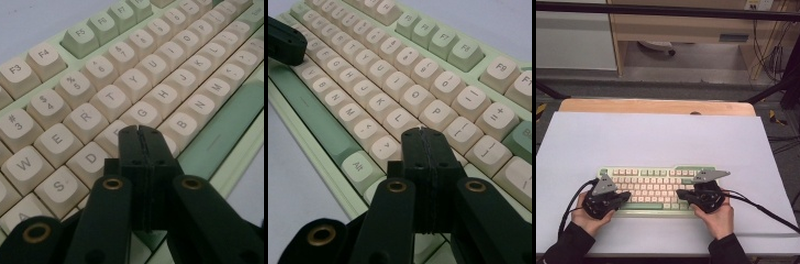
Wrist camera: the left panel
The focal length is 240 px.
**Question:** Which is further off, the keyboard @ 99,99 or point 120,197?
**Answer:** The keyboard @ 99,99 is farther.

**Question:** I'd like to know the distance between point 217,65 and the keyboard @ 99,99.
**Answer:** That's roughly 8.6 cm.

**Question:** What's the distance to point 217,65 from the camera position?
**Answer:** Depth: 16.3 cm.

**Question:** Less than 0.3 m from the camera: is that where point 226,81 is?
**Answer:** Yes.

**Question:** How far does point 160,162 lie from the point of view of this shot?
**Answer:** Its depth is about 7.7 cm.

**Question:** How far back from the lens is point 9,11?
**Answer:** Estimated at 21.3 cm.

